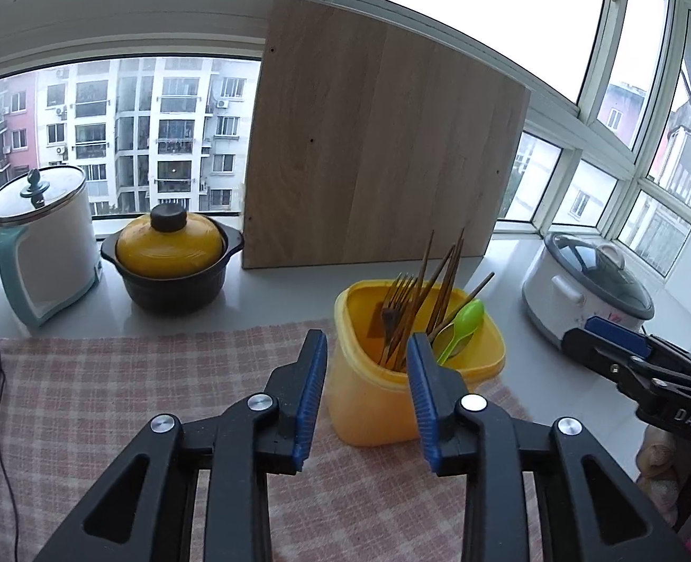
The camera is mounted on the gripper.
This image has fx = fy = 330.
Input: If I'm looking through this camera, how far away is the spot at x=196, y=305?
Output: 15.5 in
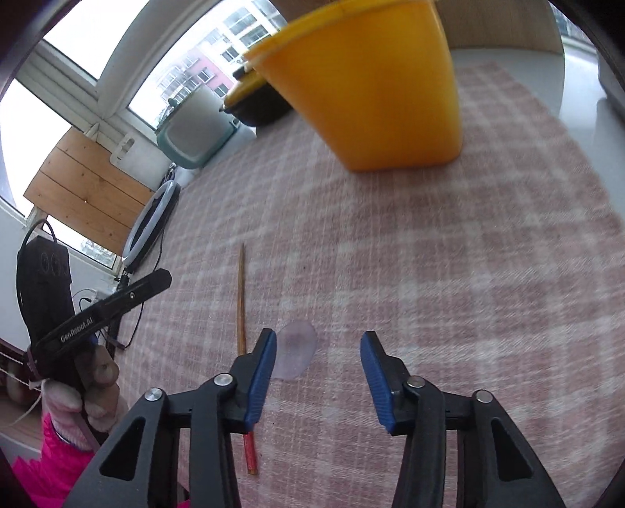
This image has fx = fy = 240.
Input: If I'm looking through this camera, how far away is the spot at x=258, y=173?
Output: 11.9 in
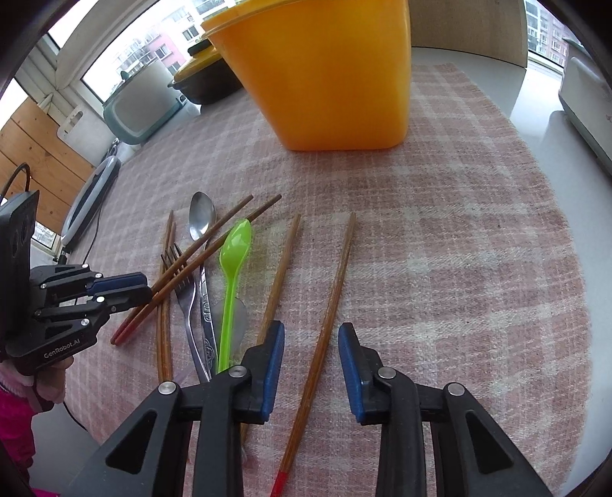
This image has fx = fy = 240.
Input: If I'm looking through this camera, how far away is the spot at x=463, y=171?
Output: 5.7 in
